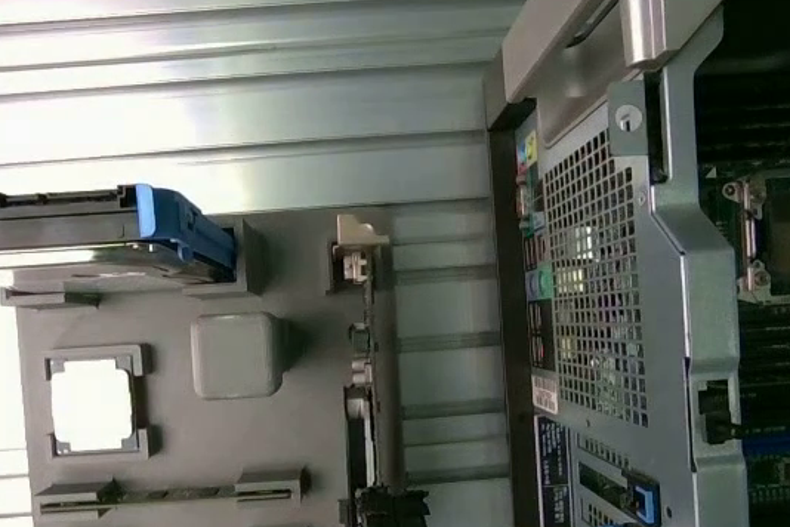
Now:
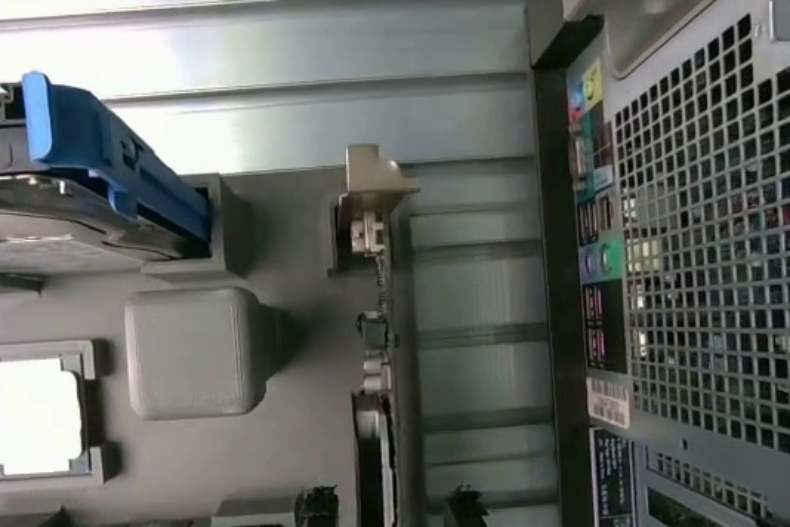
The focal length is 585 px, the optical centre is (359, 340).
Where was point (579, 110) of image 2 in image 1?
[523, 165]
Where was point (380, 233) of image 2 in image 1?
[364, 267]
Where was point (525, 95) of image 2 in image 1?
[484, 150]
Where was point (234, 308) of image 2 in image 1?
[263, 329]
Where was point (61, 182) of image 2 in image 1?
[150, 245]
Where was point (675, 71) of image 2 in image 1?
[576, 152]
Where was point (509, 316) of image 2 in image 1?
[472, 325]
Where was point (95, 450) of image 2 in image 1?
[142, 432]
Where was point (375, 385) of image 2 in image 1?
[360, 380]
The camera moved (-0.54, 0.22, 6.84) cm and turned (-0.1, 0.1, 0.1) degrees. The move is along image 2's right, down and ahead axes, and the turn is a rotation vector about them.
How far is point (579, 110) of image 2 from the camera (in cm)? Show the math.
Match in image 1: (523, 165)
Lens distortion: small
Corrected for the turn = (523, 165) rotated by (0.1, -0.1, -0.1) degrees = (522, 164)
Parallax in x = 522 - 579 = -57 px
Pixels from centre = 522 - 359 = 163 px
Depth = (focal length · move right - pixels from centre · move ahead) / parallax = (585 · (-0.54) - 163 · 6.84) / (-57) = (-315.9 - 1114.92) / (-57) = -1430.82 / (-57) = 25.1 cm
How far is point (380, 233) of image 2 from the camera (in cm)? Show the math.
Match in image 1: (364, 267)
Lens distortion: small
Corrected for the turn = (364, 267) rotated by (0.1, -0.1, -0.1) degrees = (363, 266)
Parallax in y = 266 - 233 = 33 px
Pixels from centre = 266 - 340 = -74 px
Depth = (focal length · move down - pixels from centre · move ahead) / parallax = (585 · 0.22 - (-74) · 6.84) / 33 = (128.7 - (-506.16)) / 33 = 634.86 / 33 = 19.2 cm
